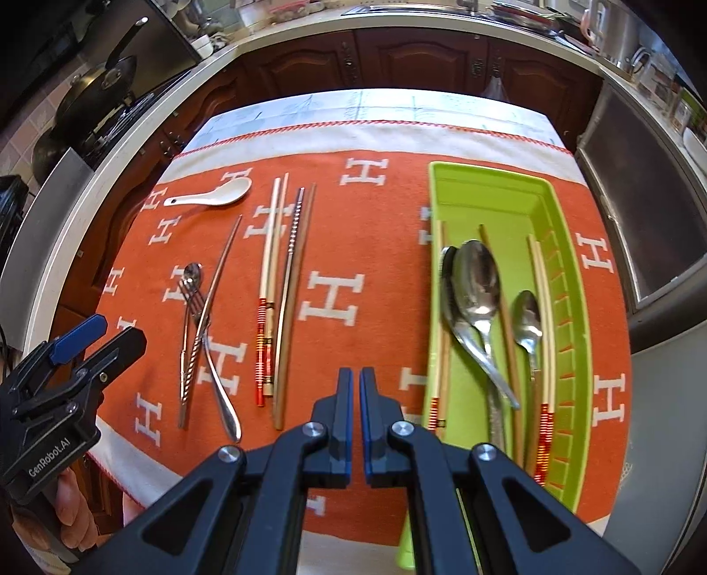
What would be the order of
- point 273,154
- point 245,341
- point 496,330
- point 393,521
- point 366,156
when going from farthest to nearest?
point 273,154 → point 366,156 → point 245,341 → point 496,330 → point 393,521

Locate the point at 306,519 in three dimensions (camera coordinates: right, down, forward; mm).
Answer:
(-37, 163, 155)

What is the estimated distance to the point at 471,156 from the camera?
0.855 feet

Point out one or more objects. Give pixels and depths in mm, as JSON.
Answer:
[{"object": "green tray", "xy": [569, 310], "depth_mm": 155}]

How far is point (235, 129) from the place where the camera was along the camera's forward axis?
0.369 metres

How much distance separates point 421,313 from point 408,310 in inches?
0.43

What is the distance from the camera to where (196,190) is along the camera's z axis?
0.310 m

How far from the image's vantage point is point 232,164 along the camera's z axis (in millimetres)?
317

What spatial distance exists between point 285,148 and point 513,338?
341 millimetres

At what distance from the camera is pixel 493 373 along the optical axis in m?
0.163

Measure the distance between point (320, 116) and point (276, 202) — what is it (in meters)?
0.188

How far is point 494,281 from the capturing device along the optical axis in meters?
0.181

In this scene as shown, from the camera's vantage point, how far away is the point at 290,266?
234 millimetres

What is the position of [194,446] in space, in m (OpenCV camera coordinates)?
(-0.143, 0.127, 0.186)

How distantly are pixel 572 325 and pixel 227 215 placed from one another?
1.154ft

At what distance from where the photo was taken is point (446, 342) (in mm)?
188

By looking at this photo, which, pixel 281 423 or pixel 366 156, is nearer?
pixel 281 423

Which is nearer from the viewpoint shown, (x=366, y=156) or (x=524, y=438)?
(x=524, y=438)
